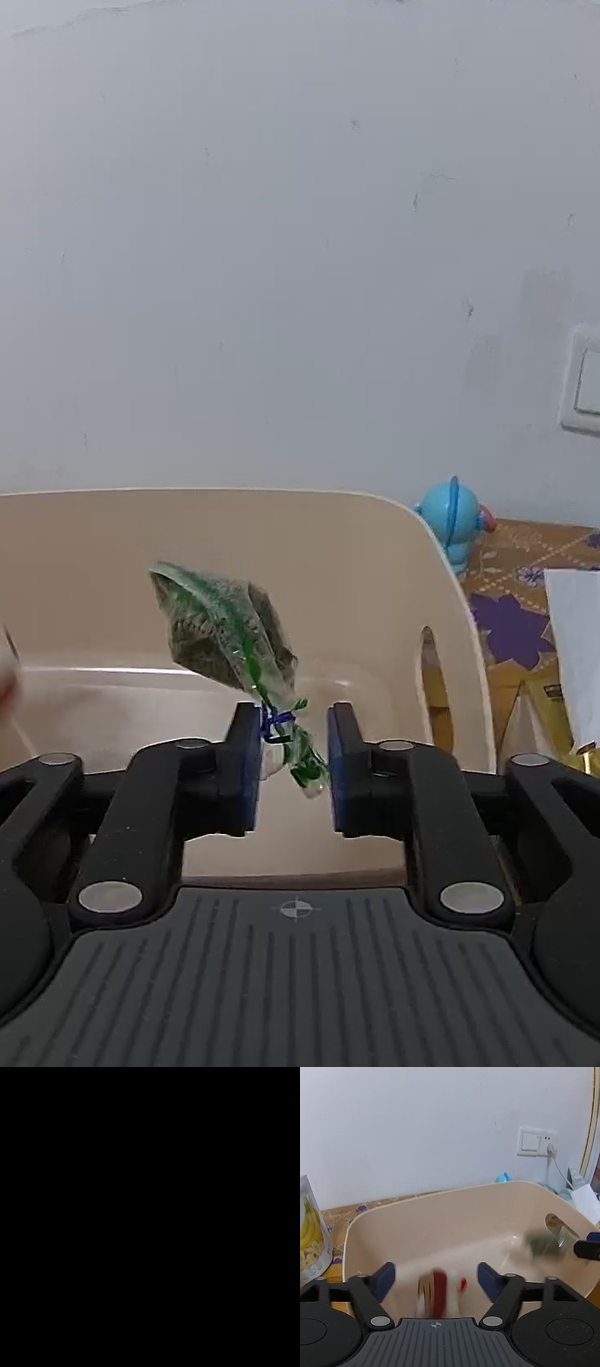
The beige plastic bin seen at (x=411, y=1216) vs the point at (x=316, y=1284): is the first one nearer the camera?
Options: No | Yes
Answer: No
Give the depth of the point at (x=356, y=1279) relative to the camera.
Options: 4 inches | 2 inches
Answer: 4 inches
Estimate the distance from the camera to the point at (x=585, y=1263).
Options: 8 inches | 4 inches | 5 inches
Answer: 8 inches
